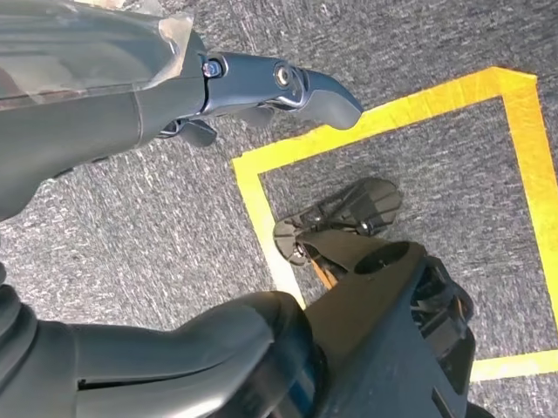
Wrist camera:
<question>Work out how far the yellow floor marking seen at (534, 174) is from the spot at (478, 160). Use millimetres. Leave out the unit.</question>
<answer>61</answer>
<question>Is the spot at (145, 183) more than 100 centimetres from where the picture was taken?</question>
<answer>No</answer>
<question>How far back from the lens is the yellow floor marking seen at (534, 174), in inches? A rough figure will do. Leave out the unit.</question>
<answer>16</answer>
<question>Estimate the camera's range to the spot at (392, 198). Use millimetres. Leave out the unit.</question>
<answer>442</answer>
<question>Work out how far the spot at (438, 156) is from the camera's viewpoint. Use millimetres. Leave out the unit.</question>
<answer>429</answer>
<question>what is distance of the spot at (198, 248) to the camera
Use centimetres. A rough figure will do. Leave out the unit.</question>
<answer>51</answer>
